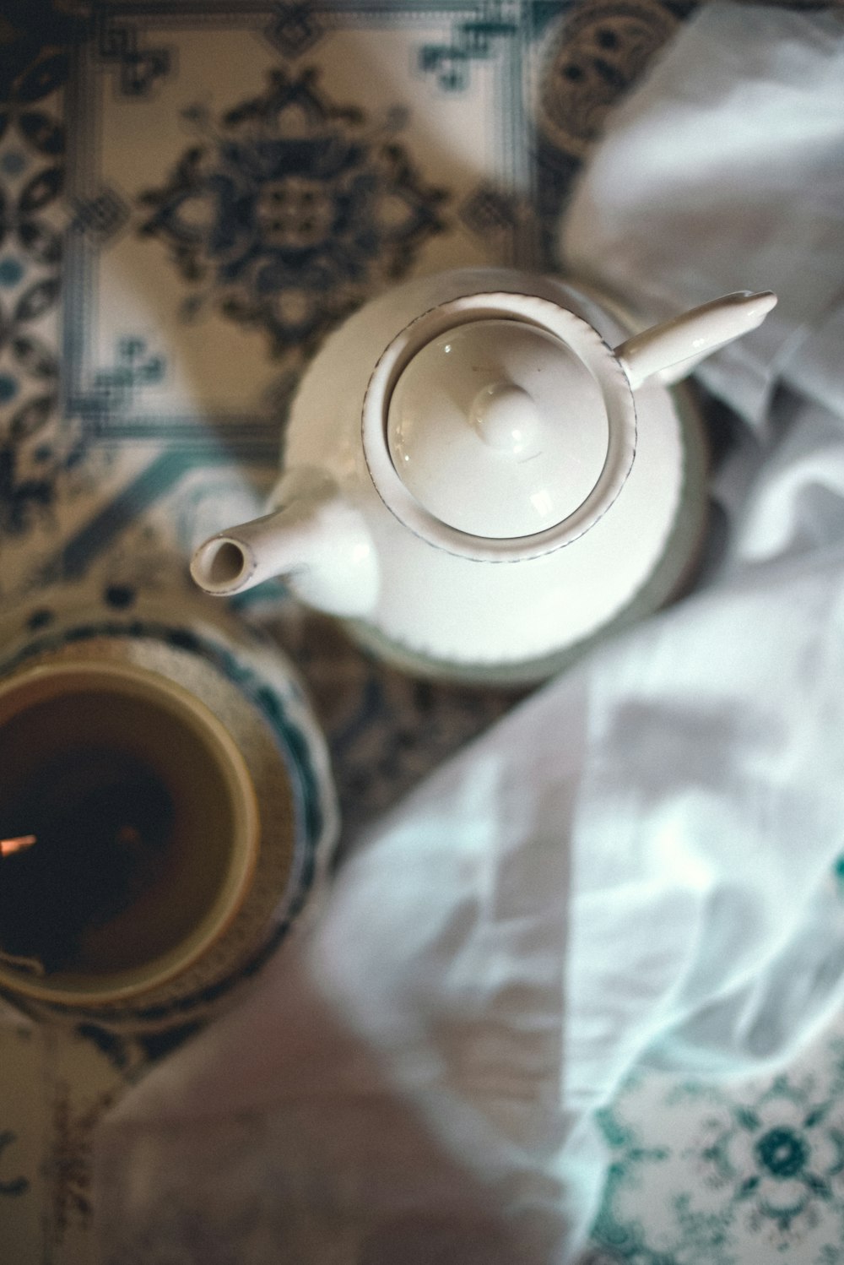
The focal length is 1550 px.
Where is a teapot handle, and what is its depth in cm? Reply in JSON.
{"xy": [691, 335], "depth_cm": 52.8}
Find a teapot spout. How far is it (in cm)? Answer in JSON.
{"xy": [297, 551], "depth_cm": 54.5}
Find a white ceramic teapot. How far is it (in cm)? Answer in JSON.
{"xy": [484, 472], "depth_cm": 51.6}
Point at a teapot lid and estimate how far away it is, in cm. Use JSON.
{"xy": [498, 426], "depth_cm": 50.0}
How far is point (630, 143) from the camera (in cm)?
69.2
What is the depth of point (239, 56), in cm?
75.6
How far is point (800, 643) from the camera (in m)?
0.68
